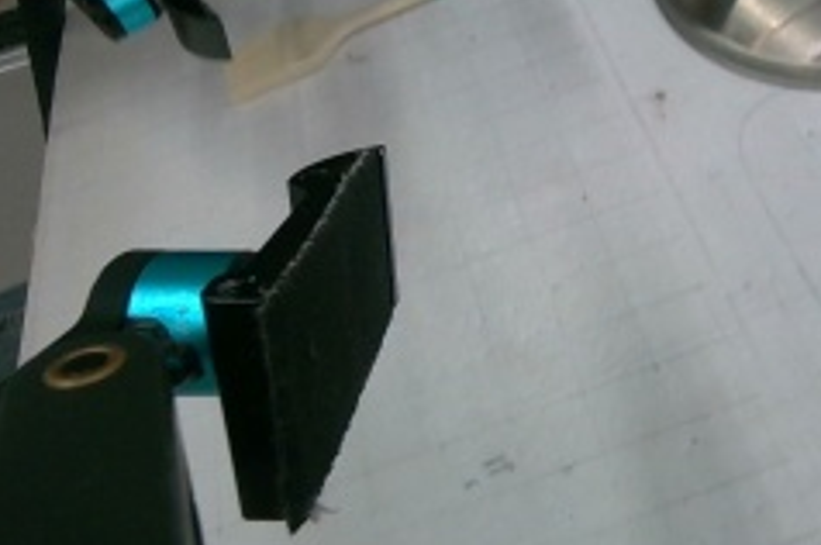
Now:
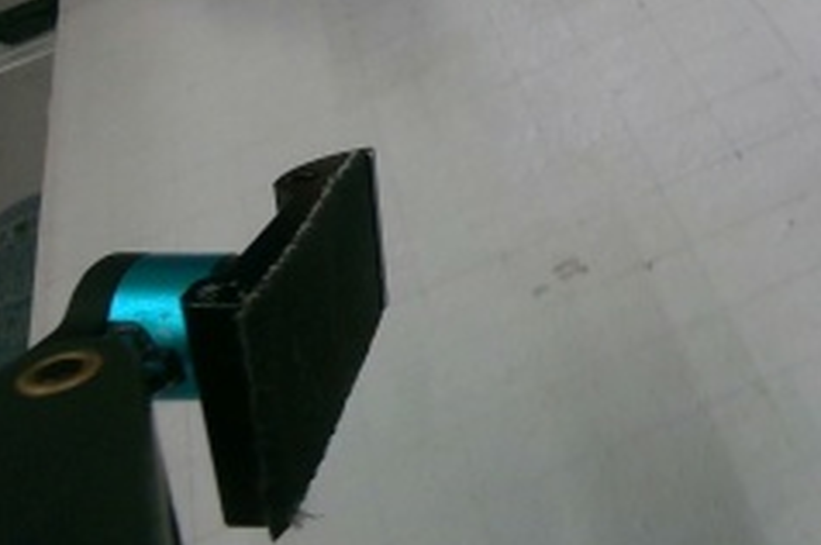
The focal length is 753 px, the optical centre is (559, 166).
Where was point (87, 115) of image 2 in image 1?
[72, 248]
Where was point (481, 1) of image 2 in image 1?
[442, 175]
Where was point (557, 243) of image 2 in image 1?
[489, 437]
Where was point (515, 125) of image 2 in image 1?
[463, 311]
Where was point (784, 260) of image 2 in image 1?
[685, 478]
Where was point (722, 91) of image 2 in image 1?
[648, 299]
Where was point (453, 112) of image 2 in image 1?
[408, 290]
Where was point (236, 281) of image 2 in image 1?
on the gripper
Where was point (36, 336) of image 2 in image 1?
hidden
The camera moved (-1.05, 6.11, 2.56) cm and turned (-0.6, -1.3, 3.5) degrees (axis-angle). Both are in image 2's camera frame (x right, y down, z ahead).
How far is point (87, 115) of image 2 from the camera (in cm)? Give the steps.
Same point in image 1: (72, 248)
Lens distortion: small
With the camera's turn undone = (72, 248) rotated by (0.6, 1.3, -3.5) degrees = (102, 268)
Parallax in y = 268 − 115 = 153 px
Pixels from centre = 268 − 166 = 102 px
Depth = (focal length × move down − pixels from centre × move ahead) / parallax = (753 × 6.11 − 102 × 2.56) / 153 = (4600.83 − 261.12) / 153 = 4339.71 / 153 = 28.4 cm
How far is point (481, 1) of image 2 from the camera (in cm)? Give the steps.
Same point in image 1: (442, 175)
Lens distortion: small
With the camera's turn undone = (442, 175) rotated by (0.6, 1.3, -3.5) degrees = (460, 174)
Parallax in y = 174 − 1 = 173 px
Pixels from centre = 174 − 166 = 8 px
Depth = (focal length × move down − pixels from centre × move ahead) / parallax = (753 × 6.11 − 8 × 2.56) / 173 = (4600.83 − 20.48) / 173 = 4580.35 / 173 = 26.5 cm
